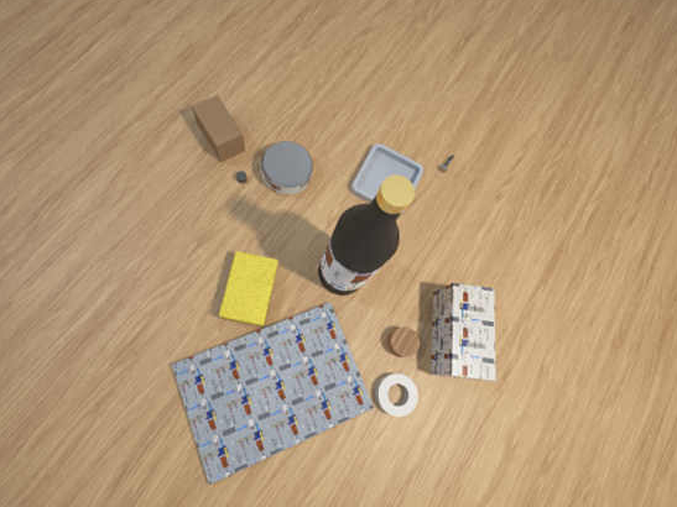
**What's the depth to the spot at pixel 188,385?
1: 196 mm 2: 534 mm 3: 323 mm**
2

**Tell me whether the bottle at pixel 365,238 is closer to the camera than the book at pixel 270,391.
1: No 2: Yes**
2

**So how far is the book at pixel 270,391 from the box at pixel 219,127?
1: 216 mm 2: 770 mm 3: 408 mm**
3

**Estimate depth: the spot at pixel 267,451.
1: 526 mm 2: 243 mm 3: 112 mm**
1

